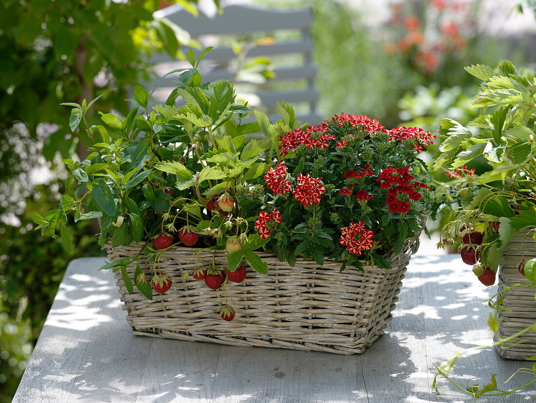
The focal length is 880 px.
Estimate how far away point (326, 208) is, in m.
1.06
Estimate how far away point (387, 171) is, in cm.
103.2
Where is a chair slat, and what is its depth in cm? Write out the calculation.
Pixel: (230, 75)
Edges: (151, 82), (315, 70)
Apparent span = √((315 − 151)² + (82 − 70)²) = 164 px
True span ≈ 44.4 cm
Depth = focal length × true span / apparent span = 880 × 44.4 / 164 = 238.2 cm
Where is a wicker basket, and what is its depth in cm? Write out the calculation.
Pixel: (271, 303)
Edges: (121, 299), (393, 303)
Apparent span = √((393 − 121)² + (303 − 299)²) = 272 px
True span ≈ 34.5 cm
Depth = focal length × true span / apparent span = 880 × 34.5 / 272 = 111.6 cm
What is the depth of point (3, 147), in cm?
180.9
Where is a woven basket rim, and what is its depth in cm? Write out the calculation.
Pixel: (297, 263)
Edges: (107, 247), (412, 252)
Apparent span = √((412 − 107)² + (252 − 247)²) = 305 px
True span ≈ 37.4 cm
Depth = focal length × true span / apparent span = 880 × 37.4 / 305 = 107.9 cm
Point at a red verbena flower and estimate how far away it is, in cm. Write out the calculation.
Pixel: (359, 122)
Edges: (333, 116), (385, 128)
Apparent span = √((385 − 333)² + (128 − 116)²) = 53 px
True span ≈ 6.7 cm
Depth = focal length × true span / apparent span = 880 × 6.7 / 53 = 111.2 cm
